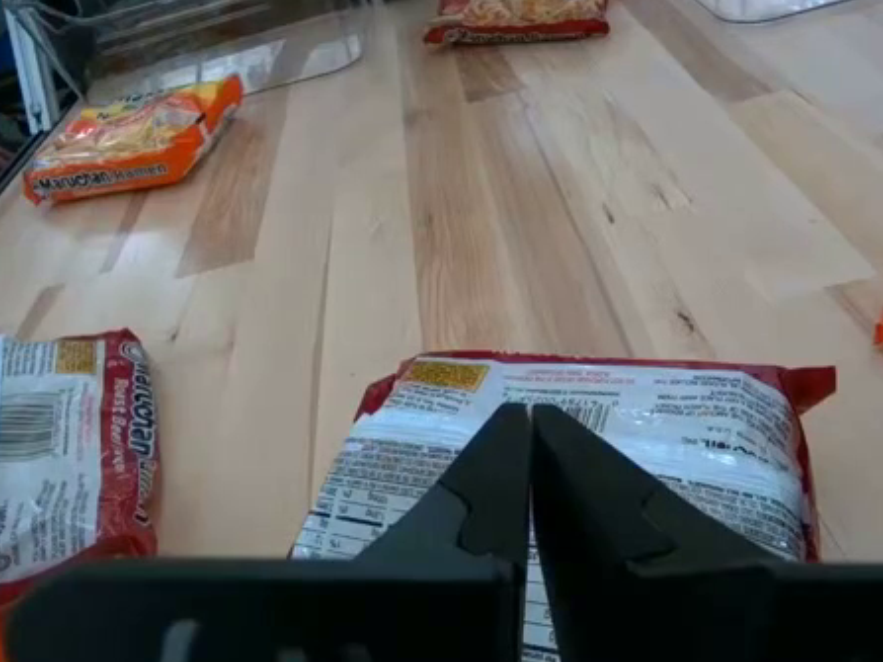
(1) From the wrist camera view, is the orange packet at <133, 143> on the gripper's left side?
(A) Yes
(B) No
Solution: (A)
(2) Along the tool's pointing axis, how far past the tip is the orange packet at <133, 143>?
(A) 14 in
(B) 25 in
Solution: (A)
